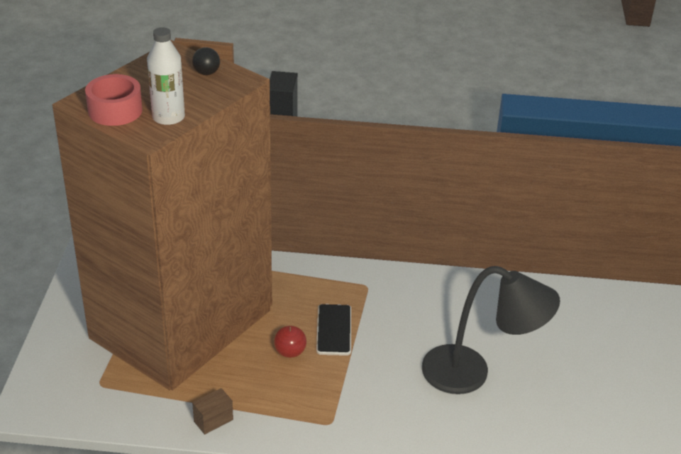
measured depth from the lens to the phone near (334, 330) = 2.47 m
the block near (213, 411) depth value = 2.21 m
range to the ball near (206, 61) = 2.13 m
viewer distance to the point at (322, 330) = 2.46 m
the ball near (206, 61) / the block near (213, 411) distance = 0.68 m
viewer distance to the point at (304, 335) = 2.39 m
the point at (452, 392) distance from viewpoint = 2.33 m
